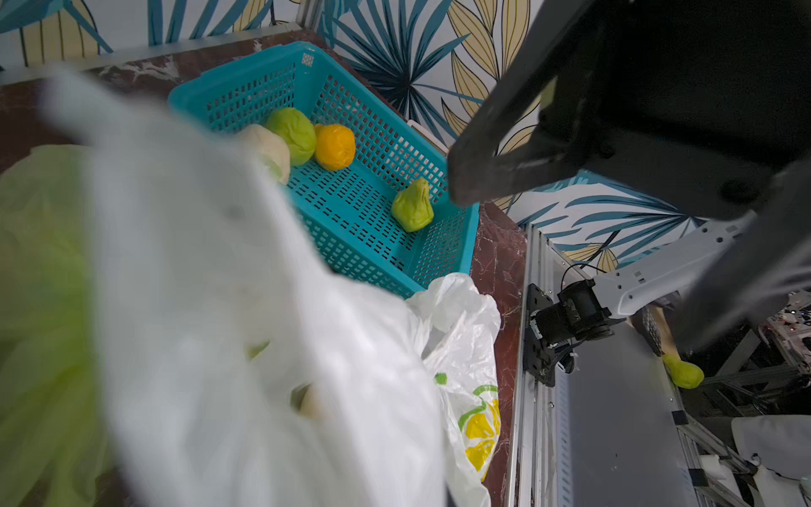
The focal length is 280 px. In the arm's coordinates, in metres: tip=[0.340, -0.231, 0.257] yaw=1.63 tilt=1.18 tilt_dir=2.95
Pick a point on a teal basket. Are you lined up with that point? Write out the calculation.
Teal basket: pixel (351, 211)
Going straight down, the gripper lands at: (266, 454)
Gap right in the image ≈ 0.042 m
Gap up in the image ≈ 0.304 m
Image right, in the arm's axes = (cos(yaw), sin(yaw)) = (cos(1.63), sin(1.63)) = (-0.059, 0.998)
Image up, in the arm's axes = (-sin(yaw), cos(yaw)) = (-0.998, -0.059)
Move = gap right · image right + gap up · image up = 0.042 · (-0.059, 0.998) + 0.304 · (-0.998, -0.059) = (-0.306, 0.024) m
New position = tip + move = (0.340, -0.231) + (-0.306, 0.024) = (0.034, -0.207) m
Distance to move = √((-0.306)² + 0.024²) = 0.307 m
Lined up (within 0.02 m)? 0.307 ≥ 0.02, so no
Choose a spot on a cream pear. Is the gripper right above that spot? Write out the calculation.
Cream pear: pixel (269, 148)
Going straight down, the gripper lands at: (266, 454)
Gap right in the image ≈ -0.088 m
Gap up in the image ≈ 0.278 m
Image right, in the arm's axes = (cos(yaw), sin(yaw)) = (cos(1.63), sin(1.63)) = (-0.059, 0.998)
Image up, in the arm's axes = (-sin(yaw), cos(yaw)) = (-0.998, -0.059)
Move = gap right · image right + gap up · image up = -0.088 · (-0.059, 0.998) + 0.278 · (-0.998, -0.059) = (-0.272, -0.104) m
New position = tip + move = (0.340, -0.231) + (-0.272, -0.104) = (0.068, -0.335) m
Distance to move = √((-0.272)² + (-0.104)²) = 0.291 m
Lined up (within 0.02 m)? 0.291 ≥ 0.02, so no
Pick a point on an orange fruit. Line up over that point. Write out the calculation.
Orange fruit: pixel (334, 146)
Going straight down, the gripper lands at: (266, 454)
Gap right in the image ≈ -0.014 m, ignoring height (the point only appears right of the landing spot because of the viewpoint)
Gap up in the image ≈ 0.352 m
Image right, in the arm's axes = (cos(yaw), sin(yaw)) = (cos(1.63), sin(1.63)) = (-0.059, 0.998)
Image up, in the arm's axes = (-sin(yaw), cos(yaw)) = (-0.998, -0.059)
Move = gap right · image right + gap up · image up = -0.014 · (-0.059, 0.998) + 0.352 · (-0.998, -0.059) = (-0.350, -0.035) m
New position = tip + move = (0.340, -0.231) + (-0.350, -0.035) = (-0.010, -0.266) m
Distance to move = √((-0.350)² + (-0.035)²) = 0.352 m
Lined up before moving (within 0.02 m)? 0.352 ≥ 0.02, so no
